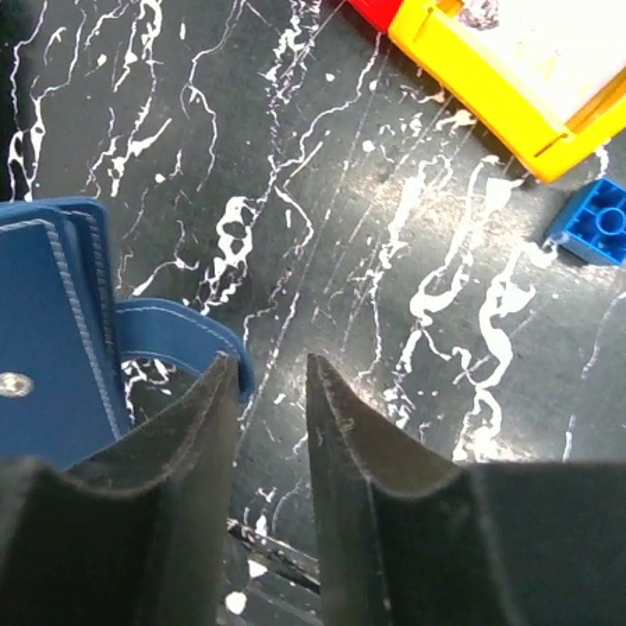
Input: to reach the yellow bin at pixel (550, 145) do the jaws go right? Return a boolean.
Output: true
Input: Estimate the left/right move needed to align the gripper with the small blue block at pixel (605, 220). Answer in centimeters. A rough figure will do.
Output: right by 17 cm
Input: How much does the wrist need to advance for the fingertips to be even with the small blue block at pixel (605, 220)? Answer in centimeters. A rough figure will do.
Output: about 13 cm
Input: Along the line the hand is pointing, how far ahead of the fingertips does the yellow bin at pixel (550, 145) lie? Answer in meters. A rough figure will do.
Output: about 0.15 m
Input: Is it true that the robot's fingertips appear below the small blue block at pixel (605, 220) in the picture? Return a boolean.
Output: true
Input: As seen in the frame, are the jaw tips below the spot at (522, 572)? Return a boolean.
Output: false
